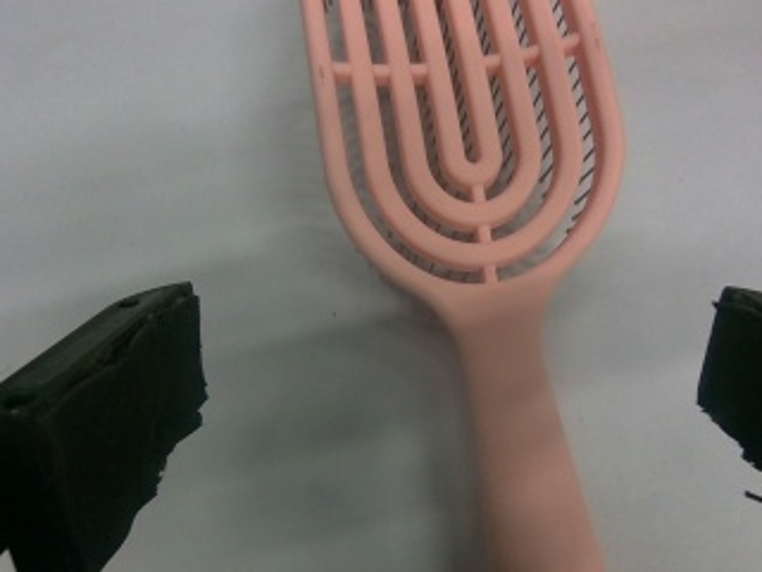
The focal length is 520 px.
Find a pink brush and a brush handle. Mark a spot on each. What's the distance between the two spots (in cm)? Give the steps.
Pink brush: at (467, 96), depth: about 12.6 cm
Brush handle: at (541, 535), depth: about 11.0 cm
Difference in the image plane: about 10.1 cm
Depth difference = 12.6 - 11.0 = 1.6 cm
Straight-line distance = sqrt(difference in the image plane^2 + depth difference^2) = sqrt(10.1^2 + 1.6^2) = 10.2 cm
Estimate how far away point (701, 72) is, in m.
0.163
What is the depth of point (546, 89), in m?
0.127
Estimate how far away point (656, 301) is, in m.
0.149
